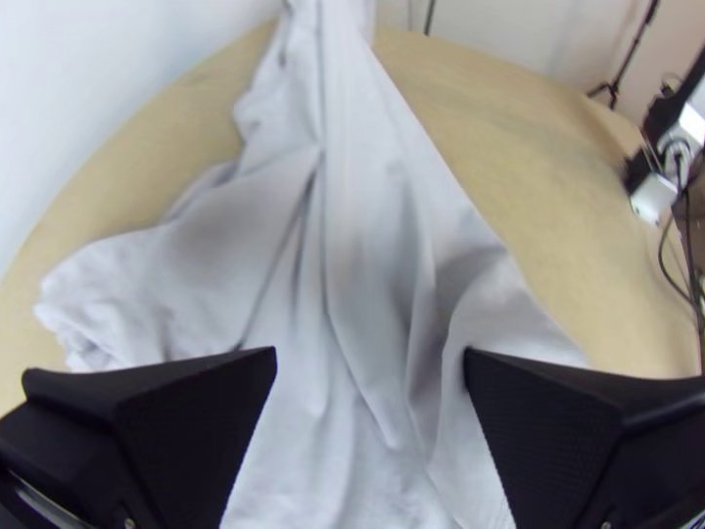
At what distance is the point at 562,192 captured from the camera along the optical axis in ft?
1.03

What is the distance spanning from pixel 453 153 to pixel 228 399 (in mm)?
326

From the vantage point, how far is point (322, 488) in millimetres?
165

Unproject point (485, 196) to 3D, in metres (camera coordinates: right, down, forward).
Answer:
(0.125, -0.065, 0.299)

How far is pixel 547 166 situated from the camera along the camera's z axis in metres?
0.34

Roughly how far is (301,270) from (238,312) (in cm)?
5.1

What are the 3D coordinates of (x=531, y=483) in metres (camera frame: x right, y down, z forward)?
(0.041, 0.052, 0.059)

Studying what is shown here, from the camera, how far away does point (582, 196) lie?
316mm

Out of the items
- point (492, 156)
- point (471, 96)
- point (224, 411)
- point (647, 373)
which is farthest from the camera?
point (471, 96)

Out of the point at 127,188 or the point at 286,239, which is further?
the point at 127,188

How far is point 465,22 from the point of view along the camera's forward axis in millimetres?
1275

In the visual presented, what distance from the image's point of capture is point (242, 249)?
22.7 centimetres

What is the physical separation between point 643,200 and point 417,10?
1.43 metres

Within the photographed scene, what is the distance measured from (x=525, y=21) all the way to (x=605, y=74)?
1.809 feet

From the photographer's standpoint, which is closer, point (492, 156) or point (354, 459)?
point (354, 459)

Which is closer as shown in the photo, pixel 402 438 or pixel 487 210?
pixel 402 438

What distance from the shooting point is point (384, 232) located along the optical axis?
236 millimetres

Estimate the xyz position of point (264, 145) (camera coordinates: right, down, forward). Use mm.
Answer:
(-82, -111, 296)

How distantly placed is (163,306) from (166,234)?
58 millimetres

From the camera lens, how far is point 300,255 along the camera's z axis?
23.3cm

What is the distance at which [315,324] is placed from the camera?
0.21m

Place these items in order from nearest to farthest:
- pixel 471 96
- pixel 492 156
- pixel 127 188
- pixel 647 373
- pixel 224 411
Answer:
pixel 224 411 < pixel 647 373 < pixel 127 188 < pixel 492 156 < pixel 471 96
